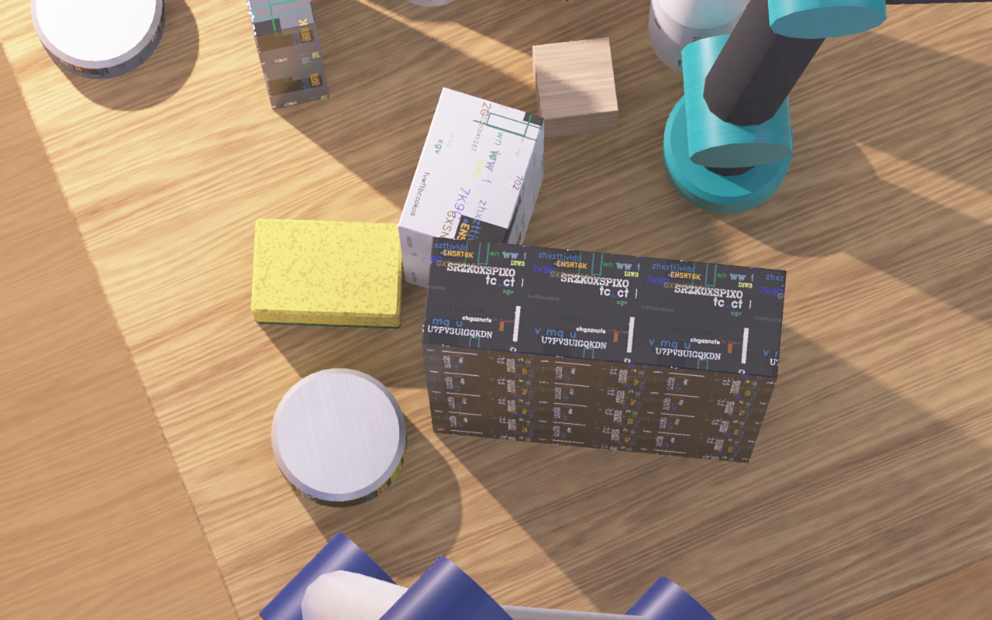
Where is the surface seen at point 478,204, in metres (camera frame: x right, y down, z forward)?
(-0.011, -0.063, 2.353)

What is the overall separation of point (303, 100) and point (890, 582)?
0.488 meters

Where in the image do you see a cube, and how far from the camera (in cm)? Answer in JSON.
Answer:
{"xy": [575, 87], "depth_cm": 248.1}

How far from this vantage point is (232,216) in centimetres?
251.5

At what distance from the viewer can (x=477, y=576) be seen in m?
2.466

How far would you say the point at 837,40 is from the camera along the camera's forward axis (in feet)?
8.321

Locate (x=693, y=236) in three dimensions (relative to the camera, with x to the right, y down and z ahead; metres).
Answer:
(0.127, -0.047, 2.510)

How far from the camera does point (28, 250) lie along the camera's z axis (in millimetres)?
3189

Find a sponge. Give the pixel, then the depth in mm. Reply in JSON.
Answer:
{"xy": [327, 273], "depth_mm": 2468}

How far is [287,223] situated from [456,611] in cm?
58.0

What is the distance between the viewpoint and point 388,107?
8.298 ft

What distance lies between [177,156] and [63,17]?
11.5 cm

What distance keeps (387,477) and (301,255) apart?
0.152 m

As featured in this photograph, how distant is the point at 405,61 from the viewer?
253.6 cm

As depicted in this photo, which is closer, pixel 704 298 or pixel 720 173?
pixel 704 298

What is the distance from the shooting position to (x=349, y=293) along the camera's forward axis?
2.465m

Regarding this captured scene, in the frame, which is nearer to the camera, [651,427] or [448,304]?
[448,304]

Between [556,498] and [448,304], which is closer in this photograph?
[448,304]

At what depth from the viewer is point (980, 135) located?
2.523 m
